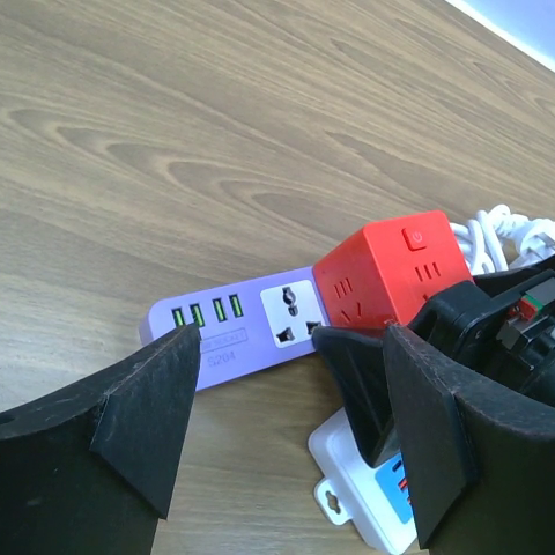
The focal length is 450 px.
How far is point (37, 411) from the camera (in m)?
0.08
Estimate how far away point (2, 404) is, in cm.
20.9
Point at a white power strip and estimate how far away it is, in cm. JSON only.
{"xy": [361, 494], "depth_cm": 24.6}
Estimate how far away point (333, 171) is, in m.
0.34
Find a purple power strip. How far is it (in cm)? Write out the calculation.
Position in the image: (256, 323)
Opposite edges: (222, 286), (247, 374)
Apparent span = sqrt((247 - 222)**2 + (374 - 286)**2) = 91 px
Actual span ~ 4.8 cm
Distance from the camera = focal length * actual span / apparent span = 450 * 4.8 / 91 = 23.7 cm
